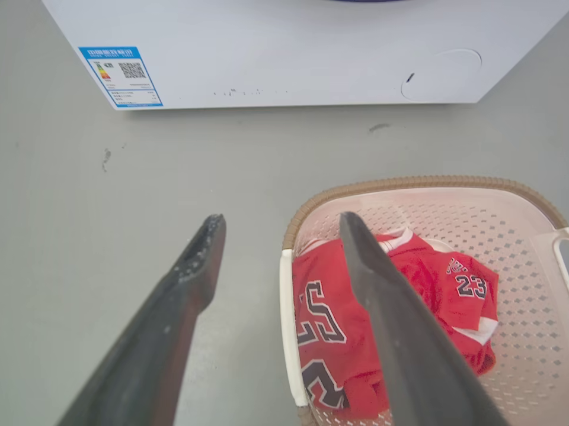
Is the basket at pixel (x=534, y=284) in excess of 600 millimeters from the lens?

nope

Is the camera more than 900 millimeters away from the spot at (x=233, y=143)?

nope

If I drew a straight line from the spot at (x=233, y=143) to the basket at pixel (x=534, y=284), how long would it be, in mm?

449

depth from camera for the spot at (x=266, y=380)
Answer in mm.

360

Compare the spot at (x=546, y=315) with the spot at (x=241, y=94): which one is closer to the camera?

spot at (x=546, y=315)

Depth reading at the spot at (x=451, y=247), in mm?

410

